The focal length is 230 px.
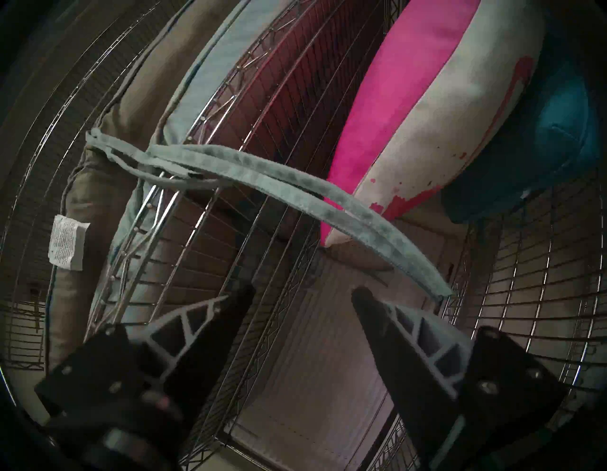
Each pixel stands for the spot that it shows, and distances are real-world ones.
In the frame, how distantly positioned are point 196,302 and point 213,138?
0.183 metres

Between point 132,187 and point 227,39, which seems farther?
point 132,187

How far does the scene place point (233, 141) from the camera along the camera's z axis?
21.4 centimetres

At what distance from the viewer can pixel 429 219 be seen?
2.189ft

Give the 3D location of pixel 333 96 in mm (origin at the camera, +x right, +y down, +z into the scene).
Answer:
(55, -242, 392)

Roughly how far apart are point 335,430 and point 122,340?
2.554 ft

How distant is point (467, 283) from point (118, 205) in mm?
625

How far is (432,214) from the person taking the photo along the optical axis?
662mm

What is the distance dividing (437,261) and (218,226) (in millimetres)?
637

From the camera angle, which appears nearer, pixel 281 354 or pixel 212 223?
pixel 212 223

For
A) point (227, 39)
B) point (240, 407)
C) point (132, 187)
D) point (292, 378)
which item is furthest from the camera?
point (292, 378)

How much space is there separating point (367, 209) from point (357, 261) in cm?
60.0

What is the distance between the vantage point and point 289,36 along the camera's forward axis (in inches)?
8.64

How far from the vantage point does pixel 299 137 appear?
334 mm

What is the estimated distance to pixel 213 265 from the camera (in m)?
0.264

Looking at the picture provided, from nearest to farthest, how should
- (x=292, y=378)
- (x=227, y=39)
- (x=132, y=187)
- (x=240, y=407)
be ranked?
(x=227, y=39), (x=132, y=187), (x=240, y=407), (x=292, y=378)

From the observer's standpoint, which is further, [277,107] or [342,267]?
[342,267]

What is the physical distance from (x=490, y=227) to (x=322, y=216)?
0.488 metres

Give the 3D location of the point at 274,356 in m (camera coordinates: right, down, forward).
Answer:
(-0.081, 0.353, 0.646)

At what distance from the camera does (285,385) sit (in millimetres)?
661

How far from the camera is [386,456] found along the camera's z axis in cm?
41.8

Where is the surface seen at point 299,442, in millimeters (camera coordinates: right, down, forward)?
(-11, 629, 613)

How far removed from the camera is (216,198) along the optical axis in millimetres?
221
